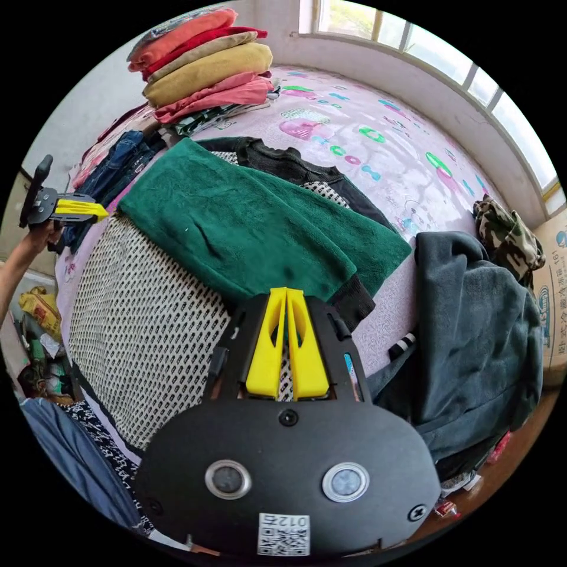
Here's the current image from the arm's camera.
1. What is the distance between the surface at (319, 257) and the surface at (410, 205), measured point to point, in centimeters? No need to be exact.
34 cm or so.
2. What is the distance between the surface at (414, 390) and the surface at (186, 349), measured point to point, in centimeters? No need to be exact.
43 cm or so.
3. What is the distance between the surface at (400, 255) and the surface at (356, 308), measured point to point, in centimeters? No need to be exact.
14 cm or so.
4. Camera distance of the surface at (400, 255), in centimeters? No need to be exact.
That's 26 cm.
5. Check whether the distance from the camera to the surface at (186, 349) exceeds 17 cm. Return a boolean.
True
